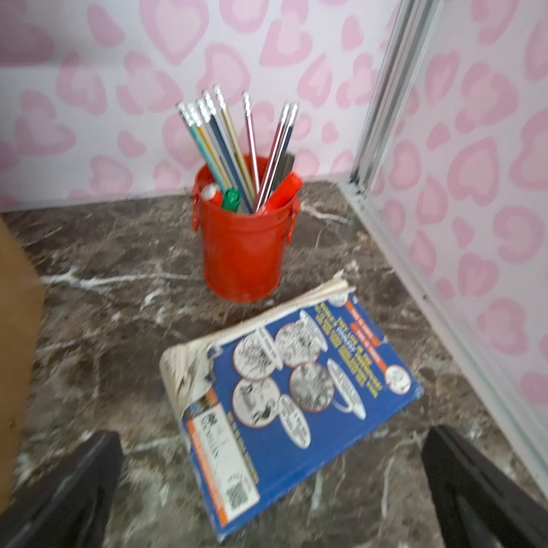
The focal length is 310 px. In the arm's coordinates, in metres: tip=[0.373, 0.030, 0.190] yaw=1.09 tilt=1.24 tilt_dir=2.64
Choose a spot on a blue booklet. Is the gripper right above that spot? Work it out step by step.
Blue booklet: at (303, 401)
Spot straight below the gripper: (257, 535)
Offset right in the image ≈ 0.034 m
Offset up in the image ≈ 0.078 m
Image right, in the arm's axes = (cos(yaw), sin(yaw)) = (cos(1.09), sin(1.09)) = (0.462, 0.887)
Image up, in the arm's axes = (-sin(yaw), cos(yaw)) = (-0.887, 0.462)
Move = offset right × image right + offset up × image up = 0.034 × (0.462, 0.887) + 0.078 × (-0.887, 0.462) = (-0.053, 0.066) m
New position = tip + move = (0.373, 0.030) + (-0.053, 0.066) = (0.320, 0.096) m
Length of the move = √((-0.053)² + 0.066²) = 0.085 m
Lined up (within 0.02 m)? 0.085 ≥ 0.02, so no
